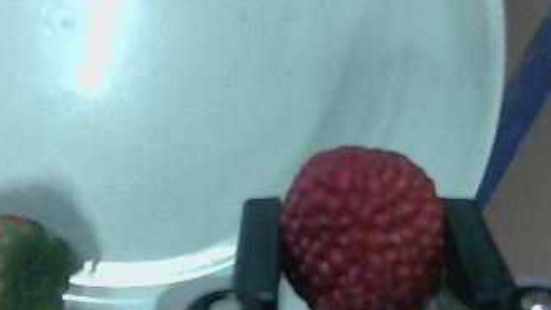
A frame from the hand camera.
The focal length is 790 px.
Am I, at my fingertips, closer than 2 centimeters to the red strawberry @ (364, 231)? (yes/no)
No

